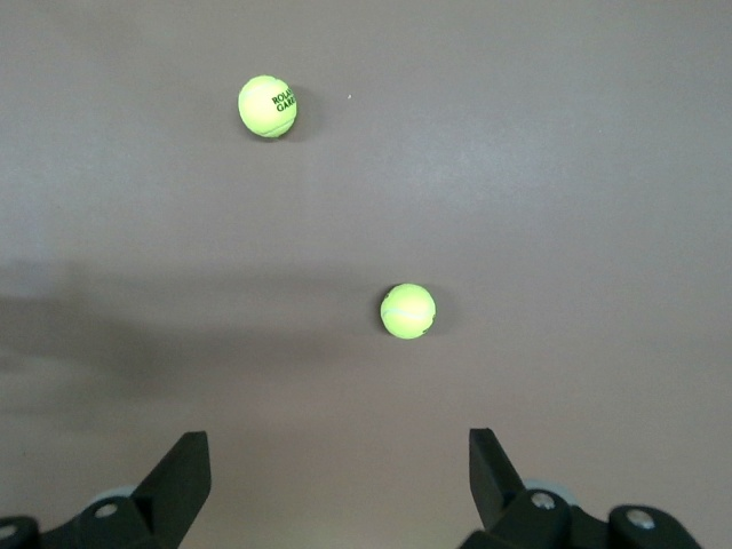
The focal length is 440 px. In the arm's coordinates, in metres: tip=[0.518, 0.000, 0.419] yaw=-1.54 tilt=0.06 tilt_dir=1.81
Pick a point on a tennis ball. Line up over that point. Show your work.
Tennis ball: at (268, 105)
Going straight down, the gripper lands at: (376, 280)
Gap right in the picture ~ -0.119 m
Gap up in the picture ~ 0.209 m
Picture right, in the arm's axes = (cos(yaw), sin(yaw)) = (cos(-1.54), sin(-1.54)) = (0.031, -1.000)
Picture up, in the arm's axes = (-sin(yaw), cos(yaw)) = (1.000, 0.031)
Move = gap right * picture right + gap up * picture up = -0.119 * (0.031, -1.000) + 0.209 * (1.000, 0.031) = (0.205, 0.125) m
Goal = tip + move = (0.518, 0.000) + (0.205, 0.125) = (0.723, 0.125) m
Distance to move = sqrt(0.205**2 + 0.125**2) = 0.240 m
Lined up to begin with (within 0.02 m)? 0.240 >= 0.02, so no
